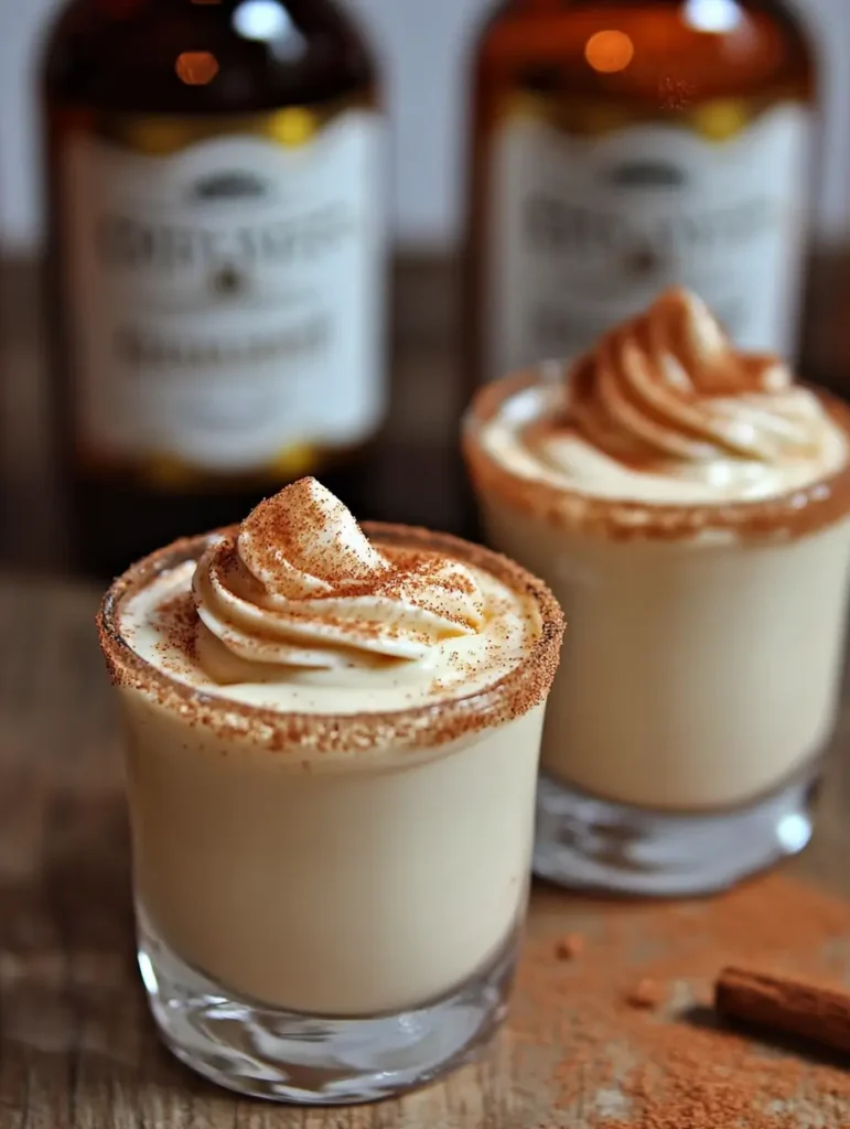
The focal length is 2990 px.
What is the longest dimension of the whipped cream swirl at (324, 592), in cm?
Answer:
4.4 cm.
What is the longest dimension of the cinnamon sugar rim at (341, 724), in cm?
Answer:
6.7 cm.
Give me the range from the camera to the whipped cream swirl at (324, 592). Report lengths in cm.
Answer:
45.5 cm.
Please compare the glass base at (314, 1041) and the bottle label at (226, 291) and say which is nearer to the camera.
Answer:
The glass base.
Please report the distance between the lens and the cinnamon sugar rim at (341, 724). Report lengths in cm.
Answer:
43.8 cm.
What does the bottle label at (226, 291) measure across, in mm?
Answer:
73 mm.
